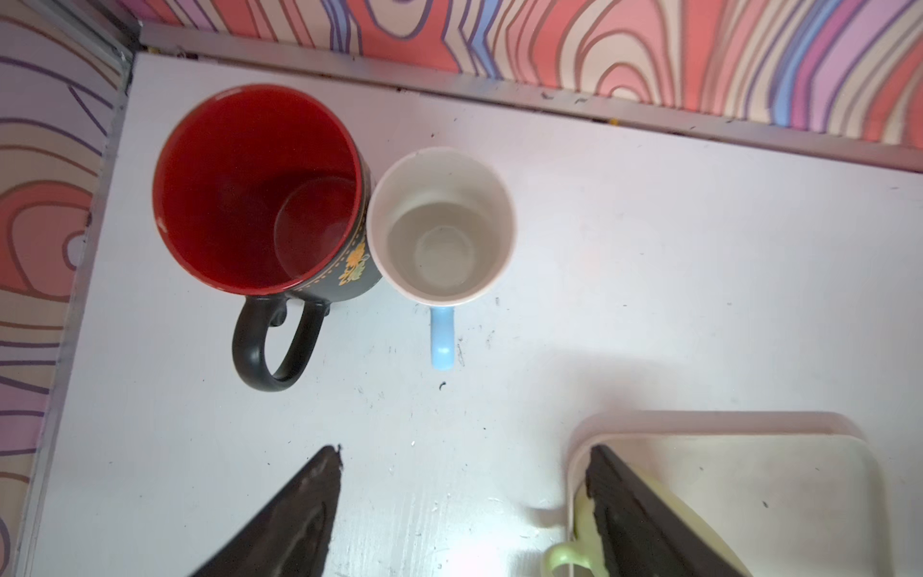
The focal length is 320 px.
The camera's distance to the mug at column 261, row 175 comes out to twenty-three centimetres.
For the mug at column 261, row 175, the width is ten centimetres.
